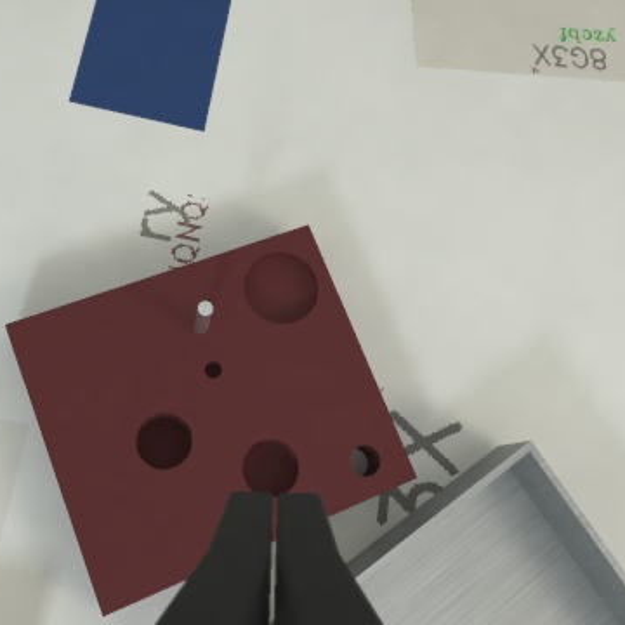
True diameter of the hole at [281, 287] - 2.8 cm
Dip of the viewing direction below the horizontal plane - 71°
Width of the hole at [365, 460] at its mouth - 1.1 cm
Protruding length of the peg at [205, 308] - 2.6 cm
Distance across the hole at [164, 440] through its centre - 1.9 cm
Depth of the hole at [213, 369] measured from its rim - 0.7 cm
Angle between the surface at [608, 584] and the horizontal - 90°
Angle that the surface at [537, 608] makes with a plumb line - 90°
